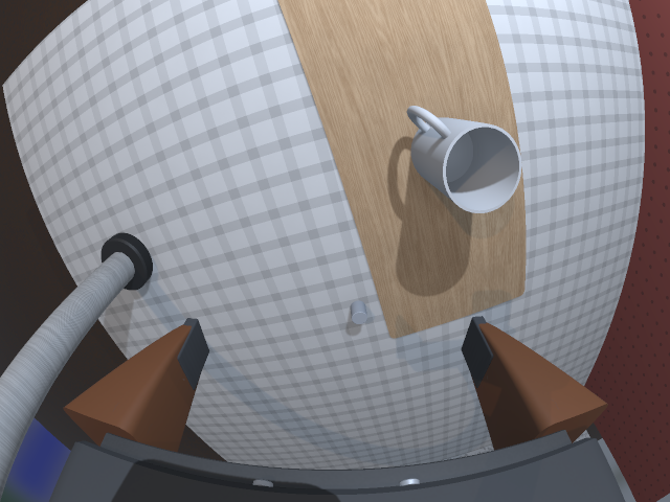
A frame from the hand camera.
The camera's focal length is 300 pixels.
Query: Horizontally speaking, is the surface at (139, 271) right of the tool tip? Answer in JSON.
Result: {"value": false}
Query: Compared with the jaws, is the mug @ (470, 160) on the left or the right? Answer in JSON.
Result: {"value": "right"}
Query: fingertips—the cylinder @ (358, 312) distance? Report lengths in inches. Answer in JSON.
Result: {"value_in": 12.0}
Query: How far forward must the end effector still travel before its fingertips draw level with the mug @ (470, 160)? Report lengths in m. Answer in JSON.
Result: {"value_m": 0.270}
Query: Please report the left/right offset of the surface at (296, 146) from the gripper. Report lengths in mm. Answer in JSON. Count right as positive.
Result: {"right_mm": -43}
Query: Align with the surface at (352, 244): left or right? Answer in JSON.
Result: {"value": "right"}
